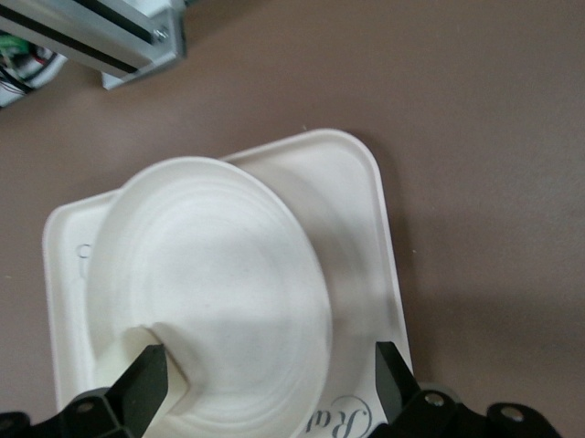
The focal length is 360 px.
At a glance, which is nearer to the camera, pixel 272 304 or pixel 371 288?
pixel 371 288

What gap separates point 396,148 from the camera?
19.3 centimetres

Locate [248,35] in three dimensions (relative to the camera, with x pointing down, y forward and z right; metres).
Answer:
(-0.122, 0.232, -0.031)

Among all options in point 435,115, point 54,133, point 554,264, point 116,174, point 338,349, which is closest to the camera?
point 554,264

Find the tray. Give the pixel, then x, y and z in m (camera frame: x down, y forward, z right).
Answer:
(366,210), at (-0.006, 0.198, 0.040)

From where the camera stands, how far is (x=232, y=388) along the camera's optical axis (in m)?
0.23

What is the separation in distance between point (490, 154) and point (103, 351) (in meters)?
0.27

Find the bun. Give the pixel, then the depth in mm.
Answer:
(128, 351), 228 mm

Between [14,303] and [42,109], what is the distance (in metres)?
0.19

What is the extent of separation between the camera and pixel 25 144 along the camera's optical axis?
33.9cm

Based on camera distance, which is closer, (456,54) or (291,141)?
(456,54)

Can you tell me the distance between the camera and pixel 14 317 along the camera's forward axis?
0.35 meters

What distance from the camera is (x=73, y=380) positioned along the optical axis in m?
0.31

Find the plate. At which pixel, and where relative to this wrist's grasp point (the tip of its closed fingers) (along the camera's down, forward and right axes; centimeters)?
(218,264), offset (-3.1, 6.9, -3.9)

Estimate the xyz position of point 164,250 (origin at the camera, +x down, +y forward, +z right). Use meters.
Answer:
(0.021, 0.250, -0.092)

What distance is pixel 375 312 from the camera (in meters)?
0.20

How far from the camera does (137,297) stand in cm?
25.8

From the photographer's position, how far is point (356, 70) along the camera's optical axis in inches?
7.94

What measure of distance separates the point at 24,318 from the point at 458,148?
0.41 m

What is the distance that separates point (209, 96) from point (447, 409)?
22.7 cm
